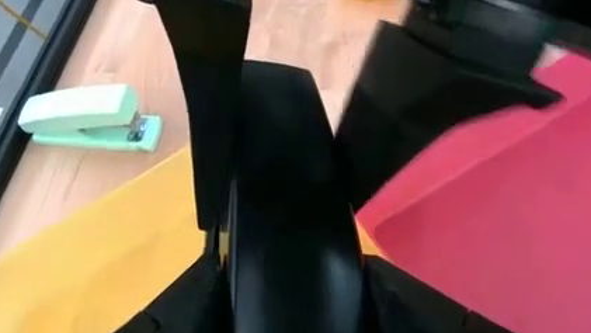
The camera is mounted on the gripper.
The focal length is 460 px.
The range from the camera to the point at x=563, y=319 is 11.0 inches.
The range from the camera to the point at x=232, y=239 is 3.5 inches.
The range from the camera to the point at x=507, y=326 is 11.0 inches.
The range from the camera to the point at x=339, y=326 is 3.1 inches.
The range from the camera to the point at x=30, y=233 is 13.4 inches.
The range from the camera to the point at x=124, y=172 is 14.3 inches.
